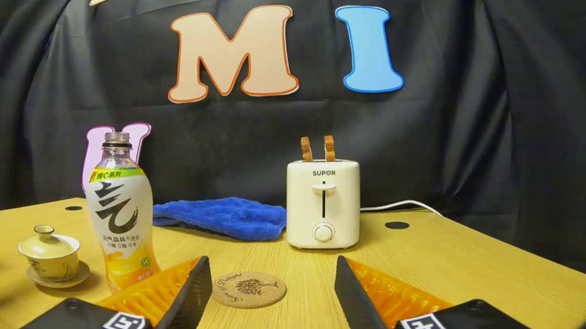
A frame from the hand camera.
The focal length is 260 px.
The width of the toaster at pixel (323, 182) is 126 millimetres.
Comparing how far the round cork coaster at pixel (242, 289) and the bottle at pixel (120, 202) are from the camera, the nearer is the bottle.
